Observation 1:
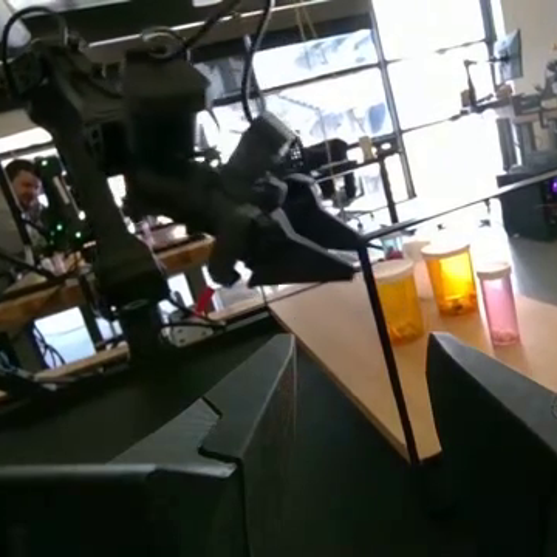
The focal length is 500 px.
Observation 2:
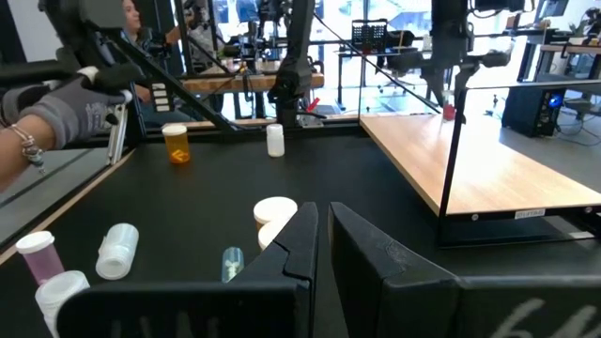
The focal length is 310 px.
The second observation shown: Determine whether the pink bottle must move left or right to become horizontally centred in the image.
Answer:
right
